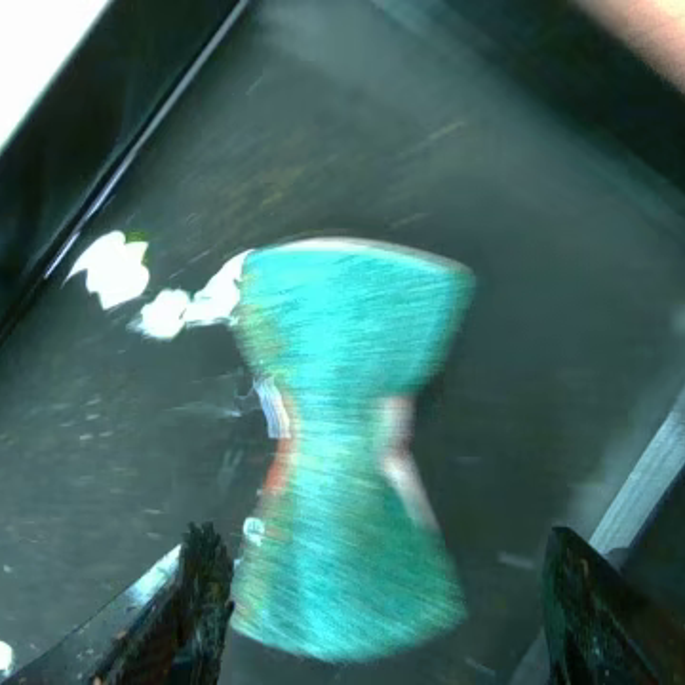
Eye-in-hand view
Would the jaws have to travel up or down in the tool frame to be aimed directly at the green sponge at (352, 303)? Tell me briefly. It's up in the gripper's frame.
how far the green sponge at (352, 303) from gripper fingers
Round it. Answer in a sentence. From the end effector fingertips to the green sponge at (352, 303) it is 6 centimeters.
